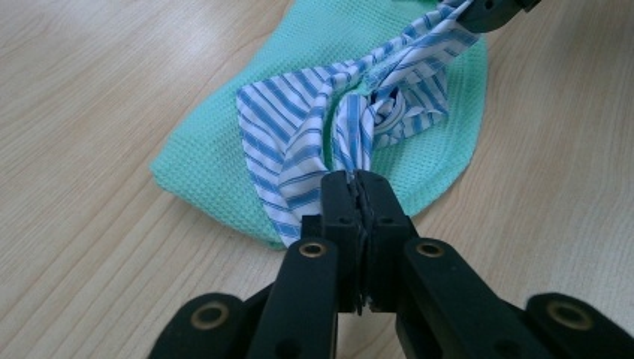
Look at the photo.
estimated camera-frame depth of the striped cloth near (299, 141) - 130 mm.
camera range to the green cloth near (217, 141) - 146 mm.
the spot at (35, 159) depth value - 175 mm.
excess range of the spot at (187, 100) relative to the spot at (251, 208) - 49 mm.
